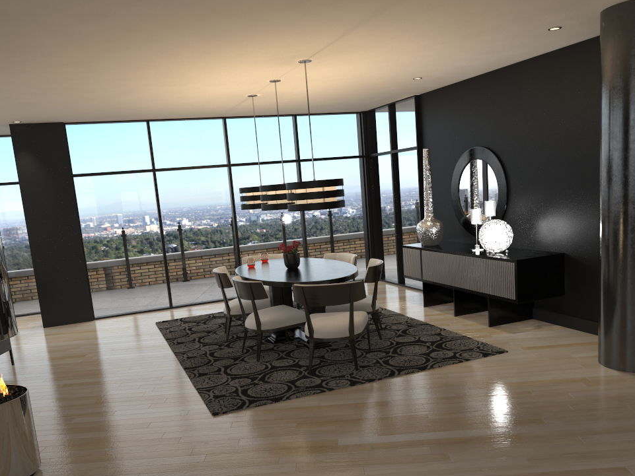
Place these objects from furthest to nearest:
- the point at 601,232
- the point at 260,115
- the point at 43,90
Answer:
1. the point at 260,115
2. the point at 43,90
3. the point at 601,232

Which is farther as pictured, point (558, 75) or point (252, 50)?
point (558, 75)

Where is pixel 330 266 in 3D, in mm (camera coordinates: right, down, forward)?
(135, 306, 6257)

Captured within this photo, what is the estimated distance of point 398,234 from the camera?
8977mm

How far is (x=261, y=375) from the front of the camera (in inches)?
200

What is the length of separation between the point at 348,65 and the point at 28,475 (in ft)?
14.3

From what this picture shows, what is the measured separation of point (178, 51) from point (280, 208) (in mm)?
1948

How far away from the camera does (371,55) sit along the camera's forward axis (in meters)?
5.41

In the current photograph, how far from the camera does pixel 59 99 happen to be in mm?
6276

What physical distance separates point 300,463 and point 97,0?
2.89 m

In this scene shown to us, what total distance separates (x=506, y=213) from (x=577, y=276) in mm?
1203

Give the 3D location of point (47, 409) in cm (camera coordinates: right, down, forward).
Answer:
(-222, 141, 468)

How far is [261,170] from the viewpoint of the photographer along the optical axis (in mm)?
9065

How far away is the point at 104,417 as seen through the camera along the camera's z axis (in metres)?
4.40

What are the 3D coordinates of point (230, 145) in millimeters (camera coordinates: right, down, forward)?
(-1294, -1373, 8880)

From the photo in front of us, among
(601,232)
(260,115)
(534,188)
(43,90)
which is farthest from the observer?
(260,115)

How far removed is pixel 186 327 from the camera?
7.24 meters

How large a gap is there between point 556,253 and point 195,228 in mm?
5113

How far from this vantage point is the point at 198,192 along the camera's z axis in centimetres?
874

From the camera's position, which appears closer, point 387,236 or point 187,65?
point 187,65

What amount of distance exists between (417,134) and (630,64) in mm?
3976

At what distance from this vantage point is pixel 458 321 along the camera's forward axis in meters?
6.51
